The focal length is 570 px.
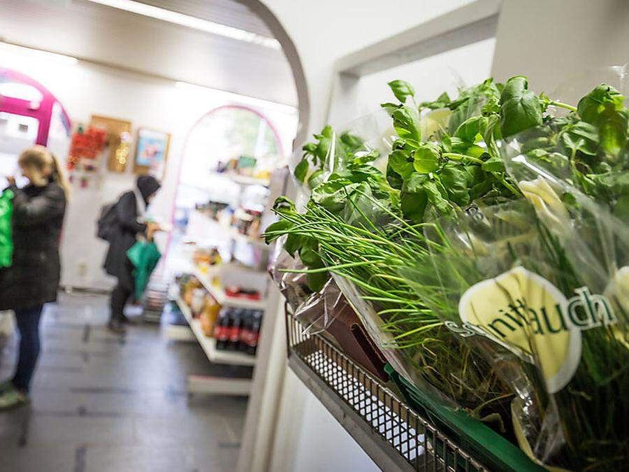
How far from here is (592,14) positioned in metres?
1.11

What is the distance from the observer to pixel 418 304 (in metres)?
0.53

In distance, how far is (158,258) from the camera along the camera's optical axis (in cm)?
638

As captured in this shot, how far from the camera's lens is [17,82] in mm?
7409

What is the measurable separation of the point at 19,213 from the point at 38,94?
15.3ft

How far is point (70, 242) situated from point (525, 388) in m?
8.14

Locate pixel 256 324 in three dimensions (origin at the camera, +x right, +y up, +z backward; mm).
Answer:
(-471, -715, -4624)

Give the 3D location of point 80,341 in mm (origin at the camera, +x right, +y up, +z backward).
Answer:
(-2206, -993, -5359)

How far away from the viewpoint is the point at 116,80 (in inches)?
310

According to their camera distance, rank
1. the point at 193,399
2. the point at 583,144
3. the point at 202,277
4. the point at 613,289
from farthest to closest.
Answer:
1. the point at 202,277
2. the point at 193,399
3. the point at 583,144
4. the point at 613,289

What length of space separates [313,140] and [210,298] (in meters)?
3.26

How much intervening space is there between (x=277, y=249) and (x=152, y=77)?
307 inches

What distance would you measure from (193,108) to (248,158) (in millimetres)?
3413

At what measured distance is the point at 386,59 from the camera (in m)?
1.84

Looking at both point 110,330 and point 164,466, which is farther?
point 110,330

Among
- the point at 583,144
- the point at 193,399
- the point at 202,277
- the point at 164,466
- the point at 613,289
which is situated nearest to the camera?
the point at 613,289

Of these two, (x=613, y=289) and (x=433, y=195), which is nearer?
(x=613, y=289)

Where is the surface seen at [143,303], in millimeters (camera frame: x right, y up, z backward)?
(-2049, -804, -6847)

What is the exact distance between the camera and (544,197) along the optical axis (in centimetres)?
47

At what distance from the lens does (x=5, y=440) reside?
11.0 ft

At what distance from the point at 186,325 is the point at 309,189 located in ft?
19.1

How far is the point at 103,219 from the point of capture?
624 cm

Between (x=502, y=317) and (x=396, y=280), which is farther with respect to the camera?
(x=396, y=280)
